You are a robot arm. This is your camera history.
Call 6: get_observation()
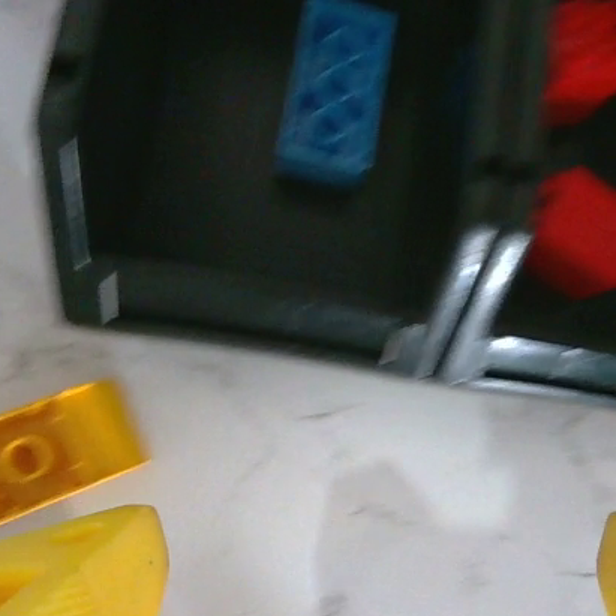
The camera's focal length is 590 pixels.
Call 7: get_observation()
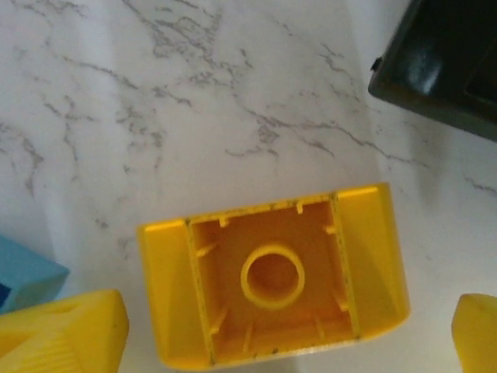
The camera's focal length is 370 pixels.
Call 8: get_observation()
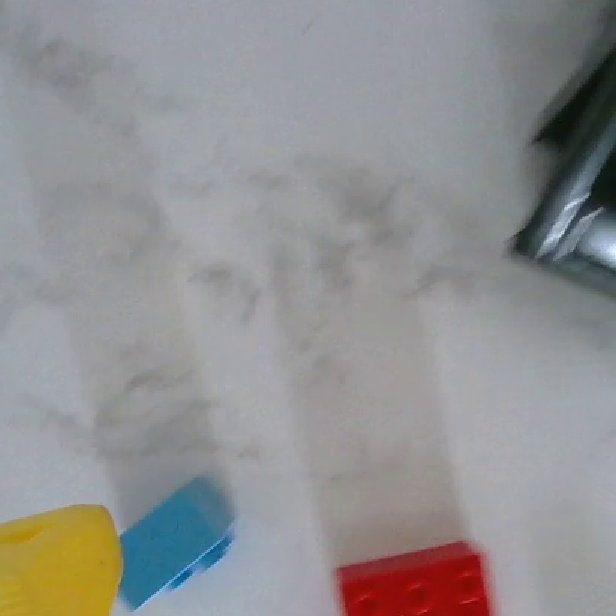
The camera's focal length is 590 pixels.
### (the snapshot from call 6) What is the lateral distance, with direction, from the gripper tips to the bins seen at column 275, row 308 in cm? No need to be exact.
left: 3

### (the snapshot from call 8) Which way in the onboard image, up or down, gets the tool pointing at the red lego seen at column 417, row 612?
down

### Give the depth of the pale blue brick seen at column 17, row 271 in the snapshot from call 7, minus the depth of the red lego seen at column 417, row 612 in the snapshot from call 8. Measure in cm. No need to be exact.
-10

